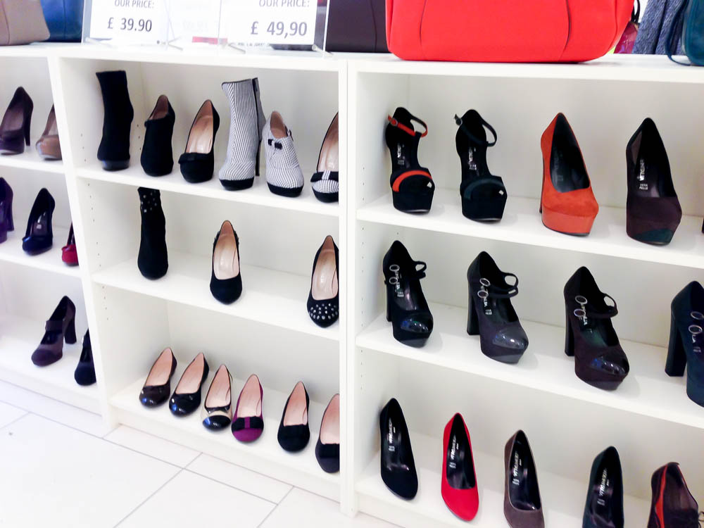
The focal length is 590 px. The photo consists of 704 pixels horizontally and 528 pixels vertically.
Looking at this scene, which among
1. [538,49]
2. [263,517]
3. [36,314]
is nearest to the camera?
[538,49]

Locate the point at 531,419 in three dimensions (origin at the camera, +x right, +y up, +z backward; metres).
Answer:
(0.52, -0.44, -1.70)

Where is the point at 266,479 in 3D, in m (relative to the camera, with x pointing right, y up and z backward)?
(-0.27, -0.67, -1.85)

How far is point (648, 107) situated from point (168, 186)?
125 centimetres

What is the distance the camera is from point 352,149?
1370 millimetres

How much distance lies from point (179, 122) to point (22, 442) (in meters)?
1.20

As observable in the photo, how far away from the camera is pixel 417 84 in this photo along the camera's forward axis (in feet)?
5.22

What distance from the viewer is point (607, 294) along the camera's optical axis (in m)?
1.45

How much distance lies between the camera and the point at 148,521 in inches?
66.1

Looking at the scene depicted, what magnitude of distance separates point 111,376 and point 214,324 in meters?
0.39

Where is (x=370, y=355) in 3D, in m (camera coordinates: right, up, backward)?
(0.05, -0.25, -1.63)

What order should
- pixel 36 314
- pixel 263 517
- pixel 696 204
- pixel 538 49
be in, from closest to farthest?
pixel 538 49 → pixel 696 204 → pixel 263 517 → pixel 36 314

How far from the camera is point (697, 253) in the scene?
115 centimetres

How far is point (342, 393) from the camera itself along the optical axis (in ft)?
5.25

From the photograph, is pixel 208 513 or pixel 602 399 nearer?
pixel 602 399

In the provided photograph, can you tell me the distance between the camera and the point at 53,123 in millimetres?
2072

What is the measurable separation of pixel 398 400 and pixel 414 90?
0.95m

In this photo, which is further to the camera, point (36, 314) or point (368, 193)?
point (36, 314)

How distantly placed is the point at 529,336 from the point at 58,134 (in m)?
1.54

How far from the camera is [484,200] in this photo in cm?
131

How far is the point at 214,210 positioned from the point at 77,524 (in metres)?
1.03

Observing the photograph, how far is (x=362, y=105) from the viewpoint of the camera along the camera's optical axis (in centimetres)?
137

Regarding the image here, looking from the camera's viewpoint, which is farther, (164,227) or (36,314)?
(36,314)
